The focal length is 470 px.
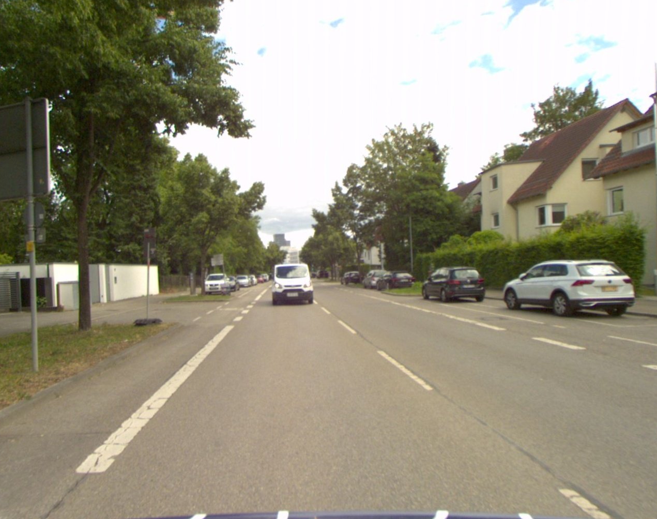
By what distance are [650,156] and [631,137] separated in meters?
2.30

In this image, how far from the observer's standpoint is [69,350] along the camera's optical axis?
9.56m

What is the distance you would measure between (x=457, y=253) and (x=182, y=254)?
74.3ft

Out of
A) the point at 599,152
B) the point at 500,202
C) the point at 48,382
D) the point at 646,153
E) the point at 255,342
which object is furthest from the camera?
the point at 500,202

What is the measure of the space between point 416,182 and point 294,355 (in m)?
35.1

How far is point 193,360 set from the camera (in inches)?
355

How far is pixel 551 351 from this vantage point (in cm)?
924

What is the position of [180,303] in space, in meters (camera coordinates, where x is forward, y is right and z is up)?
(26.25, -8.63, -2.53)

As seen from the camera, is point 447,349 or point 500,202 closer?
point 447,349

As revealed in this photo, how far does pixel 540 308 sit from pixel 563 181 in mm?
16727

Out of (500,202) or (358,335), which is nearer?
(358,335)

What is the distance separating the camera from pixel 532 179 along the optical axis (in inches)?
1362

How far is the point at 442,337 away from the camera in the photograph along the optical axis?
11303 millimetres

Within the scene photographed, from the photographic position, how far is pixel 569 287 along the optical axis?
1393cm

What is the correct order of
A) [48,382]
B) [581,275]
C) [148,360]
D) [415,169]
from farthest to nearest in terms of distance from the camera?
[415,169] → [581,275] → [148,360] → [48,382]

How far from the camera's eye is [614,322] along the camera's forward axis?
1358 centimetres

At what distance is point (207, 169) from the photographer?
1107 inches

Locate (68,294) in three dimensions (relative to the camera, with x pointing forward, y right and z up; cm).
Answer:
(1970, -1157, -157)

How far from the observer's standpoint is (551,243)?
22292mm

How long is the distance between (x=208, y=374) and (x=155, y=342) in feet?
11.8

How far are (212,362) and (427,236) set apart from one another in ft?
119

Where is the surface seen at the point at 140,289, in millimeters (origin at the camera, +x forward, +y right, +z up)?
(31621, -13262, -2126)

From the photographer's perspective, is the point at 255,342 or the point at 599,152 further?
the point at 599,152
